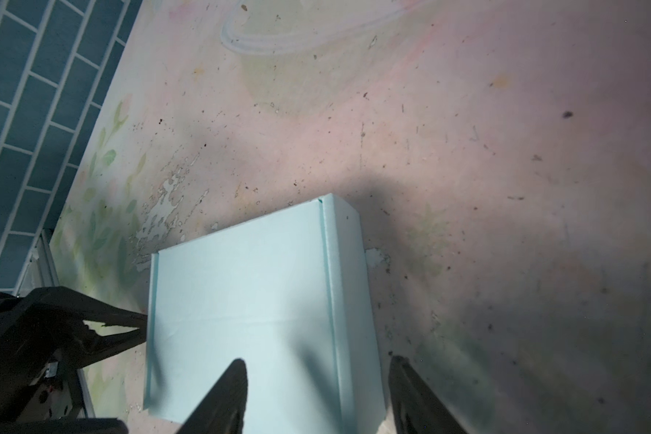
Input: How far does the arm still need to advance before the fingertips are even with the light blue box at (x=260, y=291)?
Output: It's 4.1 centimetres.
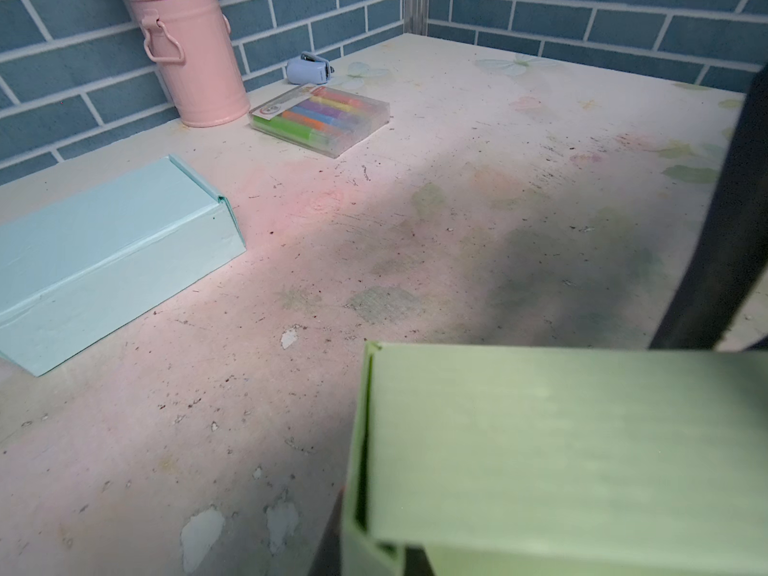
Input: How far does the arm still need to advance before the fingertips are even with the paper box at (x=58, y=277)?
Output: It's 12.1 centimetres.
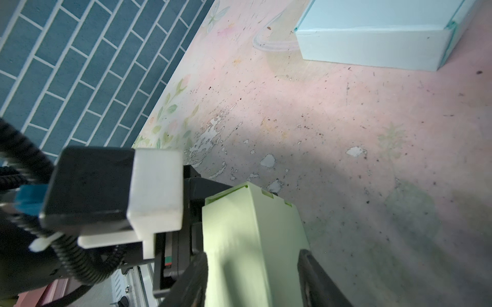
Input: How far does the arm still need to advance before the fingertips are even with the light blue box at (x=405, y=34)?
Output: It's 11.6 centimetres.
